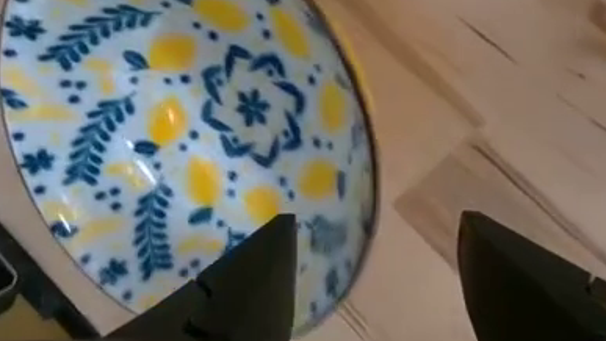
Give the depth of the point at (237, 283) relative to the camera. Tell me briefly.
About 7.3cm from the camera.

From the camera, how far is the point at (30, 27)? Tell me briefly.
That's 15.1cm.

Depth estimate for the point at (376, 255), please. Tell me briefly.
Around 18.5cm.

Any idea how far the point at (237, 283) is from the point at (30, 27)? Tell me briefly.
Best guess: 12.0cm.

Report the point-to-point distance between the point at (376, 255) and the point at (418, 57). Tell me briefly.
It's about 7.4cm.

